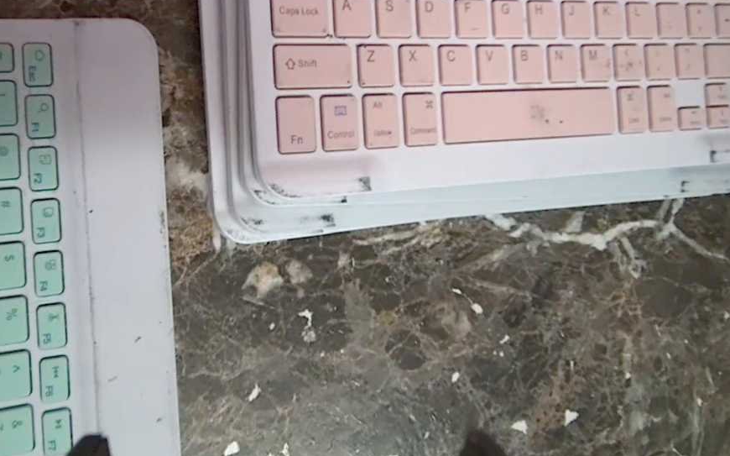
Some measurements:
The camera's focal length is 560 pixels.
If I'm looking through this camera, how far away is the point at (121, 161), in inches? I'd say 7.4 inches.
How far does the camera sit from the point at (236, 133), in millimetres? The depth is 195 millimetres.
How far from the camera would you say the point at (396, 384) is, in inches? Around 9.9 inches.
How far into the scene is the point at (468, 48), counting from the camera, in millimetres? The camera is 221 millimetres from the point at (468, 48).
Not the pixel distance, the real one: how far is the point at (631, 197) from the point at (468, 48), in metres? About 0.121 metres.
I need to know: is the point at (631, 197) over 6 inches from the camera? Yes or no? Yes
